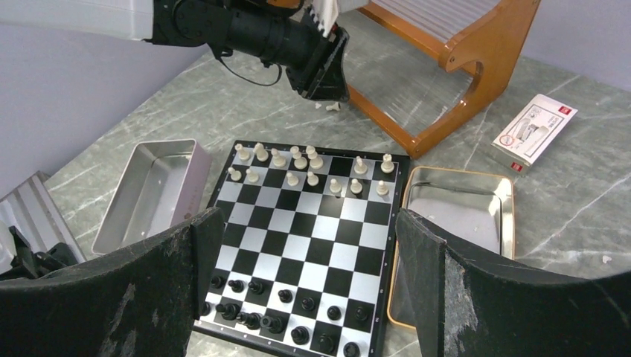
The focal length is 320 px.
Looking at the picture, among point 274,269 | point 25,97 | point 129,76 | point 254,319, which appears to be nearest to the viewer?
point 254,319

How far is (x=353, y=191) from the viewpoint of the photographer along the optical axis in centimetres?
44.2

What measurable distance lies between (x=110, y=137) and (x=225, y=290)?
1.410 feet

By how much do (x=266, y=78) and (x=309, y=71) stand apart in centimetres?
23.7

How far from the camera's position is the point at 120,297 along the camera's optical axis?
0.243 ft

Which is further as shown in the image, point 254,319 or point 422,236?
point 254,319

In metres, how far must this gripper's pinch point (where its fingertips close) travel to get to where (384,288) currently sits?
0.263

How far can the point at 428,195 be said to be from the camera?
0.430 m

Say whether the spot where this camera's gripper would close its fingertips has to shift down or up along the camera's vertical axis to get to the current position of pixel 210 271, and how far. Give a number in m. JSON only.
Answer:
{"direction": "down", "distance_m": 0.020}

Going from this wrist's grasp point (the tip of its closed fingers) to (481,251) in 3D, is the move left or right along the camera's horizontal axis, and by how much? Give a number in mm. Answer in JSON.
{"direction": "right", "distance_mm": 52}

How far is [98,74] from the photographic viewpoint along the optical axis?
598mm

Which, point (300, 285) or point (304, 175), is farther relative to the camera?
point (304, 175)

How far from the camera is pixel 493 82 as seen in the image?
0.442m

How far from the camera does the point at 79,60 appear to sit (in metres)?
0.566

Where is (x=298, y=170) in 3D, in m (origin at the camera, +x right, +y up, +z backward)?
(-0.034, 0.009, -0.481)

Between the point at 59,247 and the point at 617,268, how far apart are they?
0.758 m

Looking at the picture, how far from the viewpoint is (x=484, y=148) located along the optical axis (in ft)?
1.493

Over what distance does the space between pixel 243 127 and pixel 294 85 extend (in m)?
0.171

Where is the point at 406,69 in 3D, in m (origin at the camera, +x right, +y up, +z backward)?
(0.148, 0.186, -0.559)

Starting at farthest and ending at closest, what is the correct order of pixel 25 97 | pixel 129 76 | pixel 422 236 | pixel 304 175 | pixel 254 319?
pixel 129 76 > pixel 25 97 > pixel 304 175 > pixel 254 319 > pixel 422 236

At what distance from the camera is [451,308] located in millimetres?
86

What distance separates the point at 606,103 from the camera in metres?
0.452

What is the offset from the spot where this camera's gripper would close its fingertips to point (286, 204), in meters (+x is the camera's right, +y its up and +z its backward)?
(-0.044, -0.021, -0.306)

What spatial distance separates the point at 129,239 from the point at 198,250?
0.457m

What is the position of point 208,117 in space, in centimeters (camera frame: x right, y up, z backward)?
(-21.0, 11.1, -60.1)

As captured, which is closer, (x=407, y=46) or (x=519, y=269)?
(x=519, y=269)

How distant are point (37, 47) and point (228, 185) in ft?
1.274
